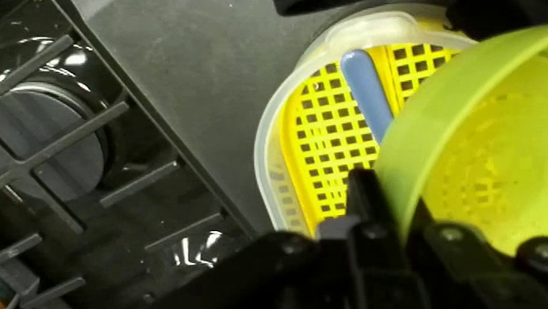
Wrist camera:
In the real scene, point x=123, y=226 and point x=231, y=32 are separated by 21.9 centimetres, point to point.
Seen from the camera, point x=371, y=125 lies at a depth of 33.9 centimetres.
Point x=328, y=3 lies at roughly 28.2 centimetres from the camera.
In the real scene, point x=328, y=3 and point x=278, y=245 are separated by 18.9 centimetres, point to point.
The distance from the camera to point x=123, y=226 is 51.4 centimetres.
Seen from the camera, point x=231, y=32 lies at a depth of 38.7 centimetres.
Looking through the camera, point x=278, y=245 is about 11.9 centimetres away.
